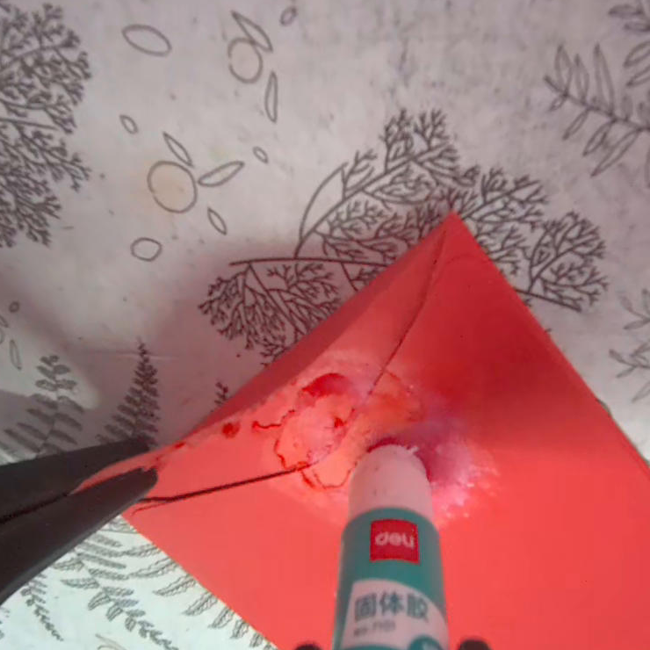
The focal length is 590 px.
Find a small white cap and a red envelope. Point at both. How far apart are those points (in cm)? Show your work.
Small white cap: at (388, 481), depth ≈ 11.0 cm
Red envelope: at (581, 569), depth ≈ 13.6 cm
Gap in the image plane ≈ 5.1 cm
Depth gap = 13.6 − 11.0 = 2.6 cm
Total distance = √(gap in the image plane² + depth gap²) = √(5.1² + 2.6²) = 5.7 cm
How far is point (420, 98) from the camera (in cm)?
9.7
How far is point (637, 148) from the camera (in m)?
0.099
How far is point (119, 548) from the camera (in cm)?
16.0
